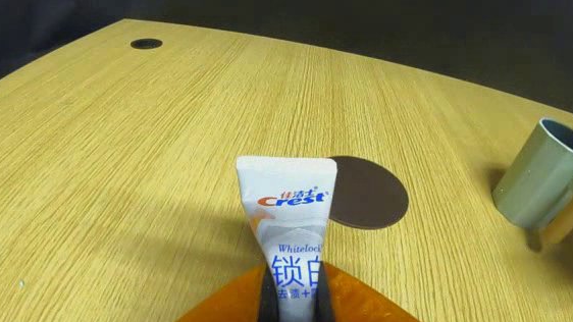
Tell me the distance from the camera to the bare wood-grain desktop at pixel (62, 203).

Approximately 9.4 inches

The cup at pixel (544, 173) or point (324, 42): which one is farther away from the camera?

Point (324, 42)

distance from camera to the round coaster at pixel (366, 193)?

Approximately 12.8 inches

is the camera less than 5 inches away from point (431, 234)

Nope

